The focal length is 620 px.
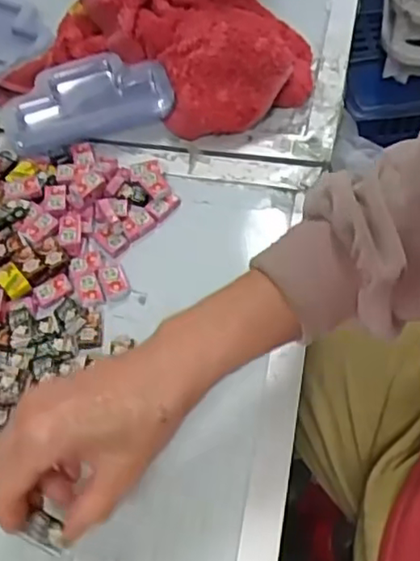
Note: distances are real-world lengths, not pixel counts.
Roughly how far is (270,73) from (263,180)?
0.087 m

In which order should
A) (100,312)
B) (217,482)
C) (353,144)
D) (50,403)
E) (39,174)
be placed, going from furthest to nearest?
(353,144) → (39,174) → (100,312) → (217,482) → (50,403)

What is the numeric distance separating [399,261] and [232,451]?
0.177 metres

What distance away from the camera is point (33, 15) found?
0.591 meters

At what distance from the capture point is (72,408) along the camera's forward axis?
1.028ft

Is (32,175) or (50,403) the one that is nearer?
(50,403)

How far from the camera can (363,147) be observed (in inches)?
23.77

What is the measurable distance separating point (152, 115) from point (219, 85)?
0.067 m

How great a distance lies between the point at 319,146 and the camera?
0.517m

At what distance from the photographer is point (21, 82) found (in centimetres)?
55.6

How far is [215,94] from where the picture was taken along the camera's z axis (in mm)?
512

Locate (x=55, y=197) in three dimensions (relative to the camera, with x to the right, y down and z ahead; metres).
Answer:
(-0.121, -0.065, 0.498)

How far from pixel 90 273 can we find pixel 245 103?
187 mm

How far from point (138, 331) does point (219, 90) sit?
0.209 m

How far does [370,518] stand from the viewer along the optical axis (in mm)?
418

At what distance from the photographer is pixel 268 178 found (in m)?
0.510

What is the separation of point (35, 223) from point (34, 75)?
0.506 ft

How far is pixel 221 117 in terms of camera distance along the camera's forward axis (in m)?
0.512

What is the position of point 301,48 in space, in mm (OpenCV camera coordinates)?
(80, -201, 540)

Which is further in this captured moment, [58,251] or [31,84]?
[31,84]

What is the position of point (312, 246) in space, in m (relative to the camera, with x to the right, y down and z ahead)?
(0.057, -0.018, 0.341)

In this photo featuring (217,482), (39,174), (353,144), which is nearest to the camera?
(217,482)
